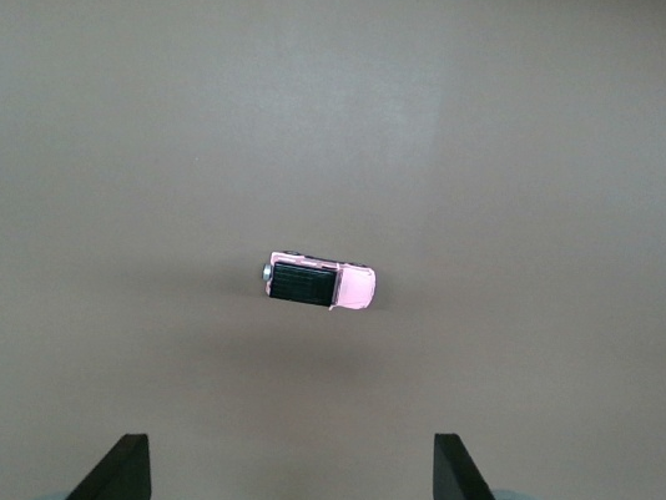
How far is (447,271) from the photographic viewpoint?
599mm

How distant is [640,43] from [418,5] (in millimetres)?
266

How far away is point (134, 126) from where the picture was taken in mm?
555

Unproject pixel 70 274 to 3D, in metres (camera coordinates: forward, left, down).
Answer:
(0.574, 0.318, 0.030)

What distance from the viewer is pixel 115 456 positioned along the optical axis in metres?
0.134

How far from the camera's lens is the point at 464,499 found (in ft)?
0.374

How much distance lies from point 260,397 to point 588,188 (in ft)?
1.578

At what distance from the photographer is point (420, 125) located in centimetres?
57.3

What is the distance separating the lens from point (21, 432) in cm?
59.8

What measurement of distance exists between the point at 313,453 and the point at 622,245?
1.550 ft

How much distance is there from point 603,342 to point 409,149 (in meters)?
0.353

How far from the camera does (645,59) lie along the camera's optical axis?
0.576 metres

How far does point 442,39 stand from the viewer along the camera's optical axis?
1.840ft

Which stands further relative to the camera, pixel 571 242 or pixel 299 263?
pixel 571 242

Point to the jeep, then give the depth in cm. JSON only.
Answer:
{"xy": [319, 282], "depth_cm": 53.9}

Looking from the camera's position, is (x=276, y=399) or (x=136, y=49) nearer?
(x=136, y=49)

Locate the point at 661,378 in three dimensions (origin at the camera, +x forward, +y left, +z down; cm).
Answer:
(63.4, -43.1, 16.9)
